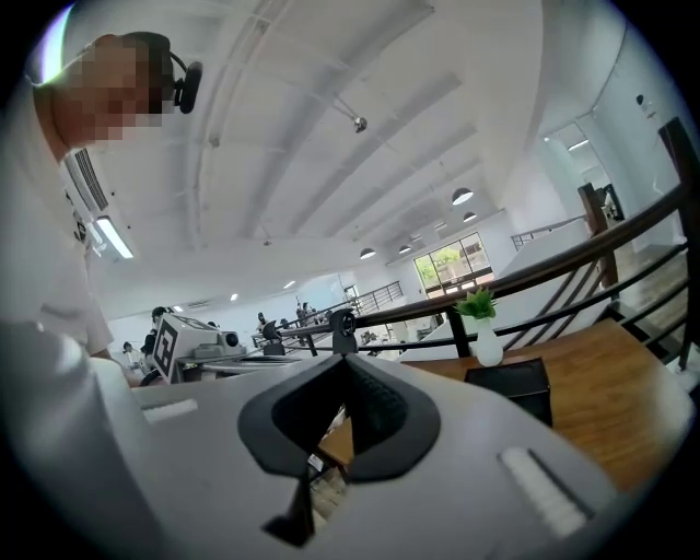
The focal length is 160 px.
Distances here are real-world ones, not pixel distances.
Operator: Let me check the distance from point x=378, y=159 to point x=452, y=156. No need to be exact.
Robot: 2.1 m
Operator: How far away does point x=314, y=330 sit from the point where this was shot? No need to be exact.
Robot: 1.5 m
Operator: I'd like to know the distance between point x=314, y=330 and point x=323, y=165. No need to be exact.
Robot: 3.2 m
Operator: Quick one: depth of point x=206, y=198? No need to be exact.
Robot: 2.5 m
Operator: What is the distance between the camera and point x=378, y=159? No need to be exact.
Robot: 3.2 m
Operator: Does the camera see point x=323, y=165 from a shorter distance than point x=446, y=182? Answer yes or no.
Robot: yes
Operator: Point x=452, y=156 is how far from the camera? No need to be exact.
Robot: 3.3 m
